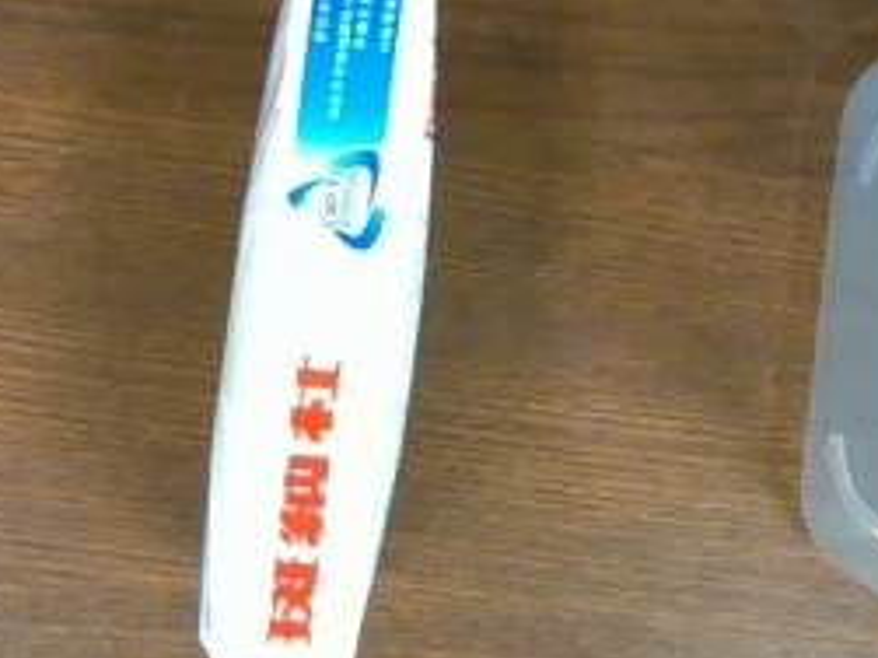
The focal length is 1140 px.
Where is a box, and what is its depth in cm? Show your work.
Position in the image: (327, 302)
Endpoints: (232, 298), (419, 322)
Size in the image = sqrt((419 - 232)^2 + (322 - 298)^2) = 189 px
Real size: about 3.1 cm
Distance = focal length * real size / size in the image = 1140 * 3.1 / 189 = 18.7 cm
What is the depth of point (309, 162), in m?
0.18
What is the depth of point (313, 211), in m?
0.18
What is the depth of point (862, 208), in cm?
24.7
